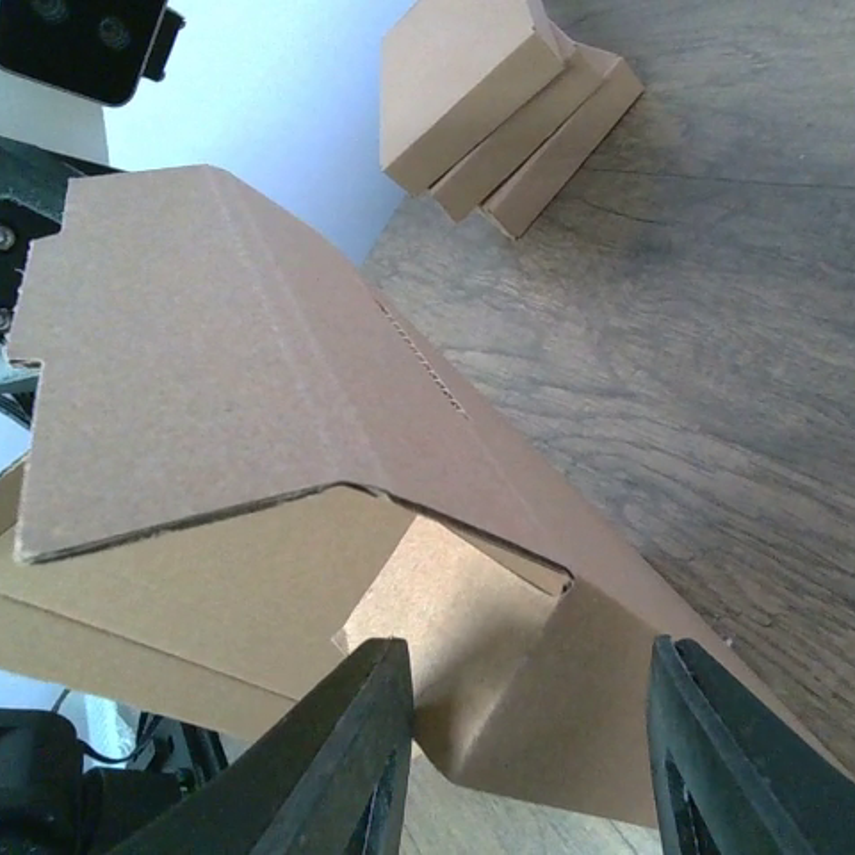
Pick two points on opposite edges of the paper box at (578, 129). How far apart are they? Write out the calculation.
Real span ~ 13.2 cm
Edges: (498, 225), (629, 70)
Span in pixels = sqrt((629 - 498)**2 + (225 - 70)**2) = 203 px
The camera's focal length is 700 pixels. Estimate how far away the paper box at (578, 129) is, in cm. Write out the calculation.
Depth = focal length * real span / span in pixels = 700 * 13.2 / 203 = 45.5 cm
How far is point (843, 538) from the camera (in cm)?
26.4
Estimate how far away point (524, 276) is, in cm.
47.4
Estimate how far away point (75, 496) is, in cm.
6.3
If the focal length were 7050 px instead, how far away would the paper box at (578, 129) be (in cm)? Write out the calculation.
Depth = focal length * real span / span in pixels = 7050 * 13.2 / 203 = 458.4 cm
